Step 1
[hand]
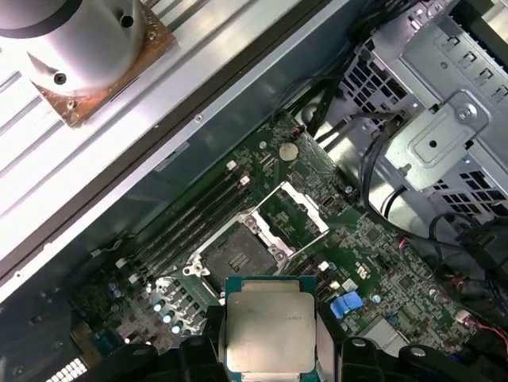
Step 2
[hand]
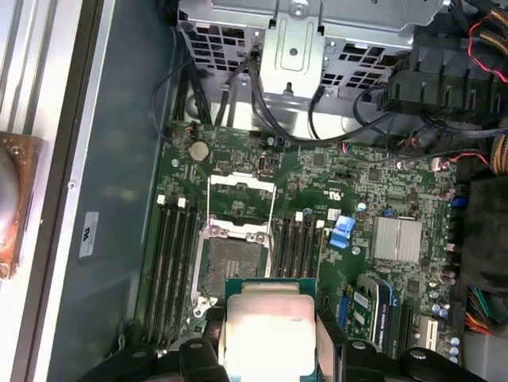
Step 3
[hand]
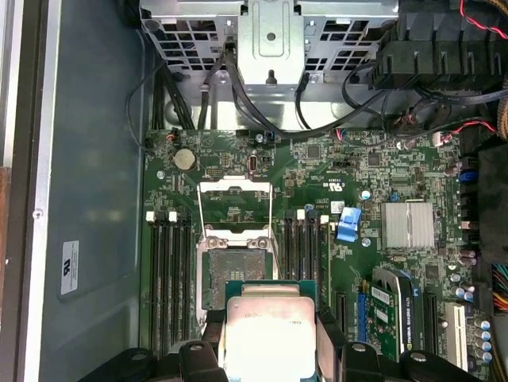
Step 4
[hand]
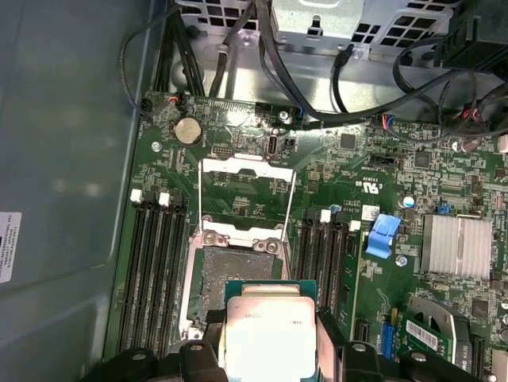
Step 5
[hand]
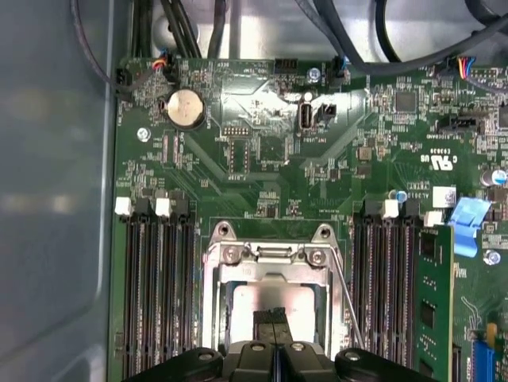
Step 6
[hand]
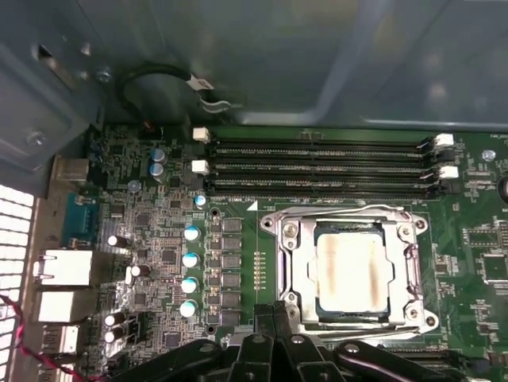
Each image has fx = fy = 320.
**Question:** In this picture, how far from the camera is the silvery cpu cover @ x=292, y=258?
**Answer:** Roughly 0.181 m.

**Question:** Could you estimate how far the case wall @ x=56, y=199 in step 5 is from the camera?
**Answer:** The depth is 0.132 m.

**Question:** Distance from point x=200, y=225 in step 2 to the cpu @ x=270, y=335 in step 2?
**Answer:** About 0.186 m apart.

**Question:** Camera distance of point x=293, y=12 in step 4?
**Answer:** Roughly 0.166 m from the viewpoint.

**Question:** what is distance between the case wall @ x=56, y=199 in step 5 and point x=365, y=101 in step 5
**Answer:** Roughly 0.162 m.

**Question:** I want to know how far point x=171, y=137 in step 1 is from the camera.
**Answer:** Close to 0.183 m.

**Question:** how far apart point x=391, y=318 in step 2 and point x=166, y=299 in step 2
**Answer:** Close to 0.220 m.

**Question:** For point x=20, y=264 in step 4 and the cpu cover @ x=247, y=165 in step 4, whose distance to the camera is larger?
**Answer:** The cpu cover @ x=247, y=165 in step 4 is deeper.

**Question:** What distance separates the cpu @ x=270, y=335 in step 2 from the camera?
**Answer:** Around 0.147 m.

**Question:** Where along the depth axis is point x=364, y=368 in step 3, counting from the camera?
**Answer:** That's 0.095 m.

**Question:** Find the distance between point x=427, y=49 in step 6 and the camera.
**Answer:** The depth is 0.135 m.

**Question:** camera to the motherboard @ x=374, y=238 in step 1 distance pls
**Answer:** I'd say 0.325 m.

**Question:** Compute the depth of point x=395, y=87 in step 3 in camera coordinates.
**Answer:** 0.254 m.

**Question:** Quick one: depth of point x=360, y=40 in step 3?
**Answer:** 0.261 m, roughly.

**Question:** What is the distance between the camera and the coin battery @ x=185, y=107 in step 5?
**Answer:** Depth: 0.170 m.

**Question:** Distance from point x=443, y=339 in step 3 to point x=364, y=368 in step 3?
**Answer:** The distance is about 0.248 m.

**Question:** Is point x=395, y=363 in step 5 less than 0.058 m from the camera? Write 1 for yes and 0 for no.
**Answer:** 0

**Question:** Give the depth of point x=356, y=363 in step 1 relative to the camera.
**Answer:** Point x=356, y=363 in step 1 sits about 0.099 m away.

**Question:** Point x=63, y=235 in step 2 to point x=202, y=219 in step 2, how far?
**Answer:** Roughly 0.158 m.

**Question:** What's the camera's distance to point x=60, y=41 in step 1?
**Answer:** Its depth is about 0.279 m.

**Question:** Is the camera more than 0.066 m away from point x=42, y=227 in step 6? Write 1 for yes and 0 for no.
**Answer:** 1

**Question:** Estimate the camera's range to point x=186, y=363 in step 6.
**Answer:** Looks like 0.097 m.

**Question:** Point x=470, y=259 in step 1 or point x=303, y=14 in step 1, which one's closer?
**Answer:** Point x=303, y=14 in step 1, it seems.

